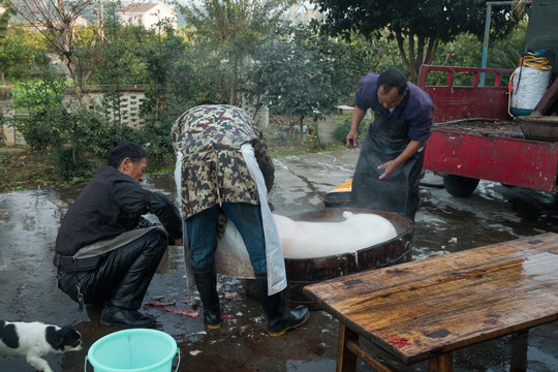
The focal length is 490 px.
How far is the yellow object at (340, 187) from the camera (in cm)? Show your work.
Edges: (330, 192), (352, 179)
Real size ≈ 30.0 cm
Size in the image = √((352 - 330)² + (192 - 179)²) = 26 px
Distance = focal length · real size / size in the image = 490 · 30.0 / 26 = 565.4 cm
